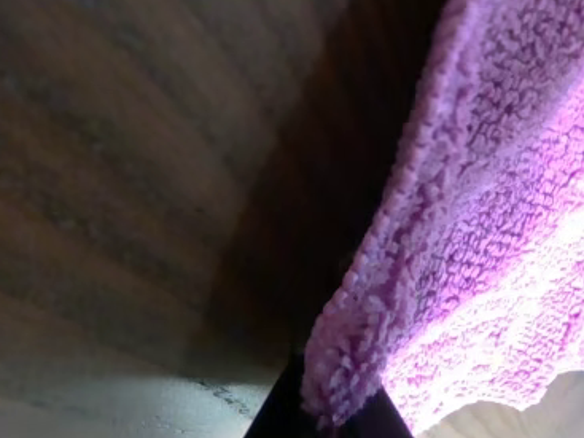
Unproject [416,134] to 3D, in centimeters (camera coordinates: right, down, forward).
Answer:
(1.9, -1.3, 7.6)

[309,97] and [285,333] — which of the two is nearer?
[309,97]

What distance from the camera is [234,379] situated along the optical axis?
8.9cm

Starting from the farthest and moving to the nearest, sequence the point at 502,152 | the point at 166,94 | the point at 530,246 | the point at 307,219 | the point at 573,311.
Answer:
the point at 573,311 → the point at 530,246 → the point at 502,152 → the point at 307,219 → the point at 166,94

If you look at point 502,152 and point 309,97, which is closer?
point 309,97

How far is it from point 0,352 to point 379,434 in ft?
0.146

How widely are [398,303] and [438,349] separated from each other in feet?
0.187

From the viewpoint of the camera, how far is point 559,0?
0.080 m

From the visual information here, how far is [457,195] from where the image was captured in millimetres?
94

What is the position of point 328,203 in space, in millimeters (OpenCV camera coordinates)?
(6, -2, 77)

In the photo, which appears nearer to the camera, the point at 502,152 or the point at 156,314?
the point at 156,314

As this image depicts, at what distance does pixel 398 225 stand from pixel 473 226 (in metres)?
0.033

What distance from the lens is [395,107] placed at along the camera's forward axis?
7.4cm

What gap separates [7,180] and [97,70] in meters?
0.013

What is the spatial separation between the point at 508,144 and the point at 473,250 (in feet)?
0.083

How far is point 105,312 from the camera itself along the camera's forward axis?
0.063 metres

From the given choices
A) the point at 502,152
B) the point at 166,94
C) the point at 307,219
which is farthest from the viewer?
the point at 502,152

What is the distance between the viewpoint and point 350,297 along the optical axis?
79 mm

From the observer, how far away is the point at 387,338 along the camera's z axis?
79 mm

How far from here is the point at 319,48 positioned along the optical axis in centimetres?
5.9

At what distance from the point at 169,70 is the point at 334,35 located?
2.1 cm

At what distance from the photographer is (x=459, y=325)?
13.0 centimetres

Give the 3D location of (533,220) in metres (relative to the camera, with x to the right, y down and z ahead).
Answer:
(0.057, 0.000, 0.118)
